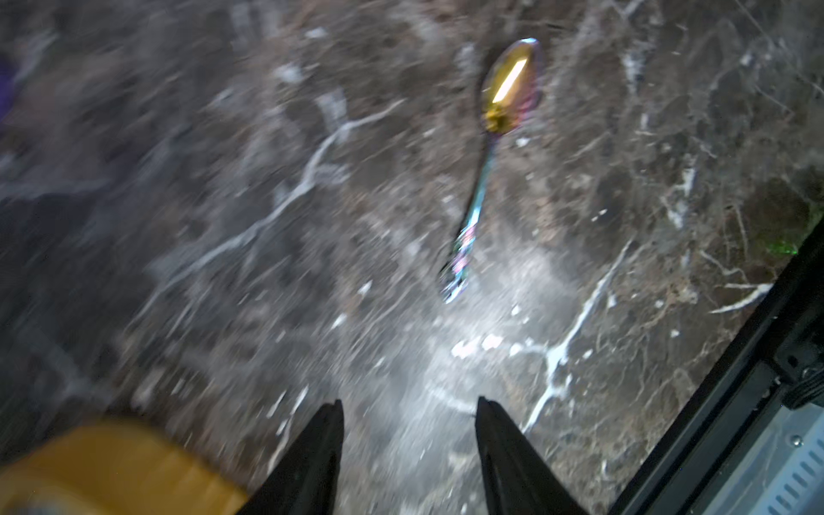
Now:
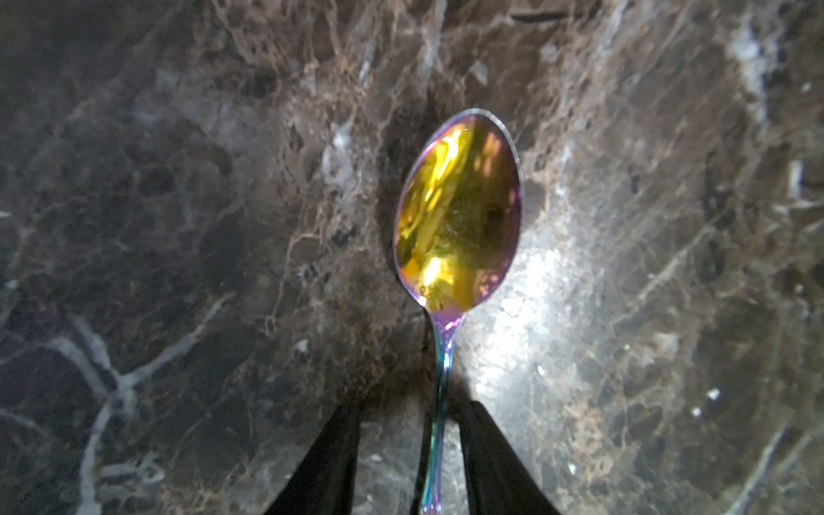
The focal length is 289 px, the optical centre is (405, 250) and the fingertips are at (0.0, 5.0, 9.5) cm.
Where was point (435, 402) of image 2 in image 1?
[480, 178]
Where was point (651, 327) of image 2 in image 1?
[579, 170]
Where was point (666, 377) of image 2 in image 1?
[583, 197]
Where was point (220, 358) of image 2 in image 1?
[390, 128]
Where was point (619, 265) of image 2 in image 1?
[570, 137]
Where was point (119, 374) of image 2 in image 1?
[345, 120]
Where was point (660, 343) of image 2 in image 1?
[582, 179]
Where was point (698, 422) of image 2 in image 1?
[594, 224]
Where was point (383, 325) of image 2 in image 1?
[465, 134]
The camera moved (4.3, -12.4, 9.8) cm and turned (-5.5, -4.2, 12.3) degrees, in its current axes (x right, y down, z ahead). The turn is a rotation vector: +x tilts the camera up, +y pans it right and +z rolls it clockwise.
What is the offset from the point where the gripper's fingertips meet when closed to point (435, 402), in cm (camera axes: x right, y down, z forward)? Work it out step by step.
Same point in image 1: (480, 178)
Lens distortion: small, but non-square pixels can throw off triangulation
Estimated depth ≈ 9.4 cm
Right of the camera ≈ 1.0 cm
Down from the camera ≈ 4.7 cm
Offset = (right, down, depth) - fingertips = (1.0, 4.7, 9.4) - (0.0, 5.0, 9.5) = (1.0, -0.3, -0.1) cm
Would the fingertips close on that exact spot? yes
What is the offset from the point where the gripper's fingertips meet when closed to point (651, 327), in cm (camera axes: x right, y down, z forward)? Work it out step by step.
Same point in image 1: (579, 170)
Lens distortion: small
Corrected for the turn = (579, 170) rotated by (5.5, 4.2, -12.3) degrees = (590, 93)
Parallax in y = 93 - 327 = -234 px
Pixels from centre = 93 - 250 = -157 px
Depth = (focal length · move down - pixels from centre · move ahead) / parallax = (289 · (-12.4) - (-157) · 9.8) / (-234) = (-3583.6 - (-1538.6)) / (-234) = -2045 / (-234) = 8.7 cm
Right of the camera = (x - centre x) · depth / focal length = (651 - 405) · 8.7 / 289 = 7.4 cm
Down from the camera = (y - centre y) · depth / focal length = (327 - 250) · 8.7 / 289 = 2.3 cm
Offset = (right, down, depth) - fingertips = (7.4, 2.3, 8.7) - (0.0, 5.0, 9.5) = (7.4, -2.7, -0.8) cm
Would the fingertips close on that exact spot? no
